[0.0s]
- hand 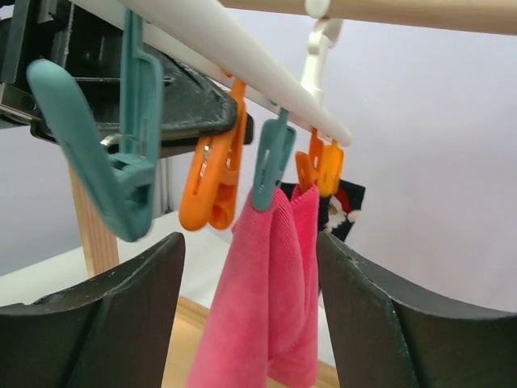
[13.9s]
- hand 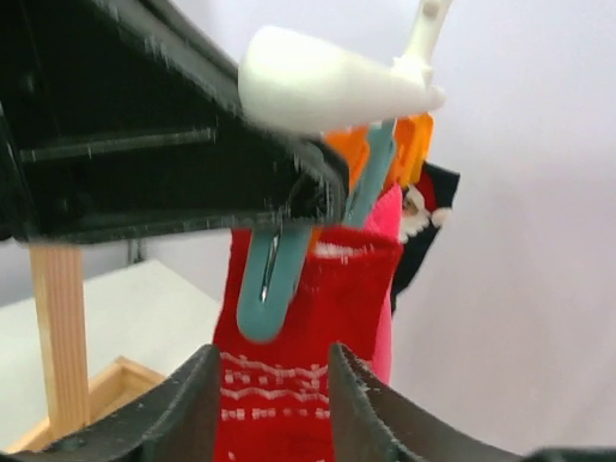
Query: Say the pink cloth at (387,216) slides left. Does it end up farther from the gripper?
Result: Nope
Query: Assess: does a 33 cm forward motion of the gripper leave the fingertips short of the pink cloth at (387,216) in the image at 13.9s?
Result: Nope
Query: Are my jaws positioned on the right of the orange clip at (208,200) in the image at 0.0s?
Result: Yep
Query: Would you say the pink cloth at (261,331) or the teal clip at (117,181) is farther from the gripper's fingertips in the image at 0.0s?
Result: The pink cloth
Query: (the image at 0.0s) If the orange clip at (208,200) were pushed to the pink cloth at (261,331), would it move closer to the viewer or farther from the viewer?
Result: Farther
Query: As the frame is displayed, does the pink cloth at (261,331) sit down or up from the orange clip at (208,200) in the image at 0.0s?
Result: Down
